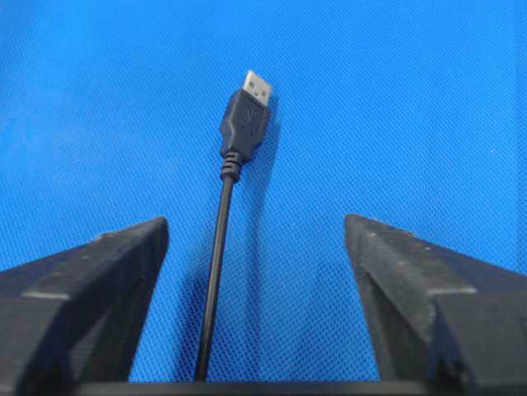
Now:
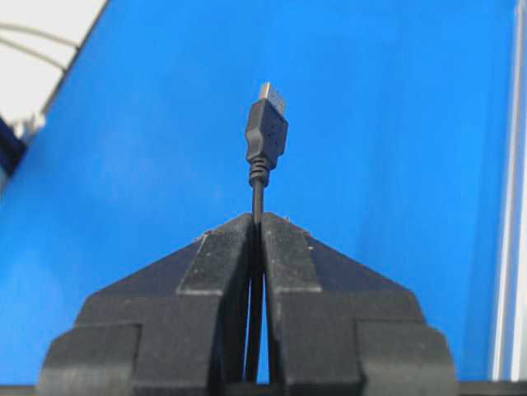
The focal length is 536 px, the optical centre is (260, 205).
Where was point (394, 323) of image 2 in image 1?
on the gripper
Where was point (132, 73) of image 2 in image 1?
[56, 19]
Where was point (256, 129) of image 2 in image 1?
moved
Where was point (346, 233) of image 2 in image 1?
[336, 208]
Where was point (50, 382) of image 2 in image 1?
out of view
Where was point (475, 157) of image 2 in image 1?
[500, 104]
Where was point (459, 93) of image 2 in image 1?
[472, 29]
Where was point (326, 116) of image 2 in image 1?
[304, 62]
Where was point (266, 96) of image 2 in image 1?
moved
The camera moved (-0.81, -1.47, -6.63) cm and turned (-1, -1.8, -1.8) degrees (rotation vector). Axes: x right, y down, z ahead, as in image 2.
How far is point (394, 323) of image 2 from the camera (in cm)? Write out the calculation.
Match in image 1: it moves with the camera, so can't triangulate
Estimated depth ≈ 7.4 cm
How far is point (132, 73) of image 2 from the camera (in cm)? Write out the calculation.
Match in image 1: (56, 19)
Lens distortion: small
With the camera's turn undone = (56, 19) rotated by (1, 1.8, 1.8) degrees = (80, 5)
Disparity in y = 5 - 73 = -68 px
Pixels from centre = 5 - 205 = -200 px
Depth = (focal length * move down - pixels from centre * move ahead) / disparity = (536 * (-1.47) - (-200) * (-6.63)) / (-68) = (-787.92 - 1326) / (-68) = -2113.92 / (-68) = 31.1 cm
